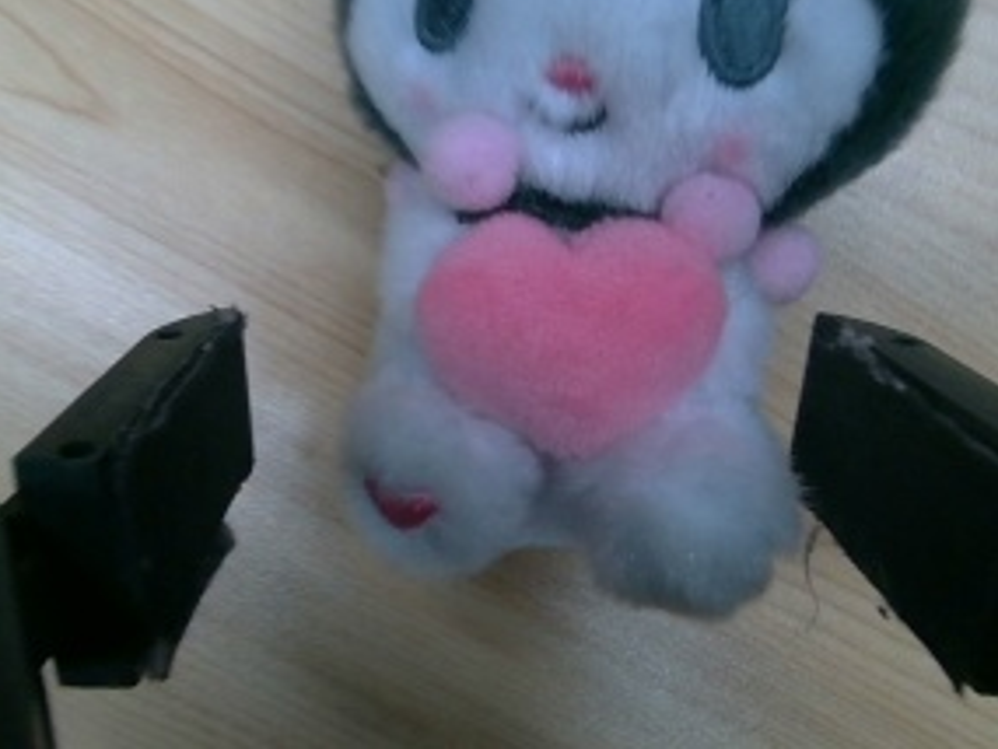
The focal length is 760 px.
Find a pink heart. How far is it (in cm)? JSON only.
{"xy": [569, 320], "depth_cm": 7.5}
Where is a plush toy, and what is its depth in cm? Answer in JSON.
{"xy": [635, 71], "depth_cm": 7.4}
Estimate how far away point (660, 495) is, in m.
0.075
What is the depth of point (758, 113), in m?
0.074
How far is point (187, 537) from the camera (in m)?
0.077
